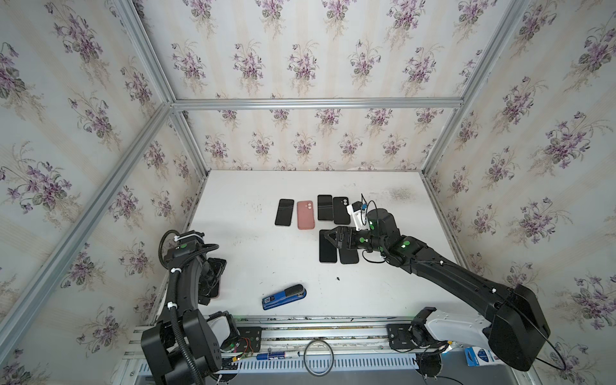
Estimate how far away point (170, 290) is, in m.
0.469
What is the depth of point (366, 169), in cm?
128.8
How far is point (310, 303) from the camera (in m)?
0.821
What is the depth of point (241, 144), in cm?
117.1
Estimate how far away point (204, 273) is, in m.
0.651
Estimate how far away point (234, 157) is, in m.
1.219
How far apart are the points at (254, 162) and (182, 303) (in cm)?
87.6
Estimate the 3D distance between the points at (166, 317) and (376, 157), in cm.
110.6
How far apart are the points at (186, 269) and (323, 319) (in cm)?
50.9
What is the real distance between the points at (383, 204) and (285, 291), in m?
0.611
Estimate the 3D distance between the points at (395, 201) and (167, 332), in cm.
99.7
